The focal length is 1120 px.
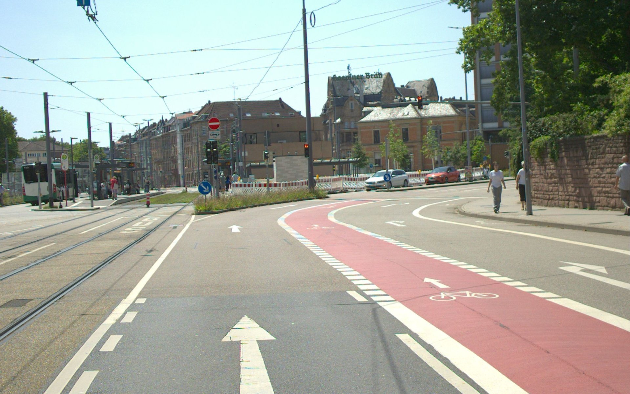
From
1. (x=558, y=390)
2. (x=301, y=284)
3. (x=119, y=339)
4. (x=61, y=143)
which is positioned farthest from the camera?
(x=61, y=143)

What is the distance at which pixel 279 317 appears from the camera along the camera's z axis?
11.9 metres

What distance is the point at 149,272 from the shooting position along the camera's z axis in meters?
18.5

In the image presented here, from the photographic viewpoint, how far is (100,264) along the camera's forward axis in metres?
20.7

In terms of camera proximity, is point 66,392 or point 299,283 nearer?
point 66,392

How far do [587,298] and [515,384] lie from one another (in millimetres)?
5173

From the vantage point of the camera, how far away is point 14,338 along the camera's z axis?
11.1m

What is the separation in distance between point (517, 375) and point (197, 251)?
16.1 meters

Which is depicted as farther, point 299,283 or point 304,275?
point 304,275

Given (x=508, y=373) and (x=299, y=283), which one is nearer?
(x=508, y=373)

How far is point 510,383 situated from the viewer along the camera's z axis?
8.00 m

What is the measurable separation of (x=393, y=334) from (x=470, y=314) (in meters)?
1.46

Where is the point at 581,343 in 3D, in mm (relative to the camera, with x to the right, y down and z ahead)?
(2291, 1278, 9585)

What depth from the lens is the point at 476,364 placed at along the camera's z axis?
28.8 ft

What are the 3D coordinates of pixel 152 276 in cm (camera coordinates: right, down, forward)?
(-251, 130, 1757)

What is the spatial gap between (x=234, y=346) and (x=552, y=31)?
101 feet

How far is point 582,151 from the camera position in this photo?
37.7 meters

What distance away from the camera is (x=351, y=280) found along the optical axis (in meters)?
16.1

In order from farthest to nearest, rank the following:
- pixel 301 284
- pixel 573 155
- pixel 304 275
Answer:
pixel 573 155, pixel 304 275, pixel 301 284

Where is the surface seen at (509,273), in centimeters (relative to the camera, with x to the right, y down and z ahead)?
(282, 115, 1613)

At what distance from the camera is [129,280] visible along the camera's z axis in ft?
55.9

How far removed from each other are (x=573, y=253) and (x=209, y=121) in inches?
1369

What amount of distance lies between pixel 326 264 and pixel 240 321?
7.36 metres
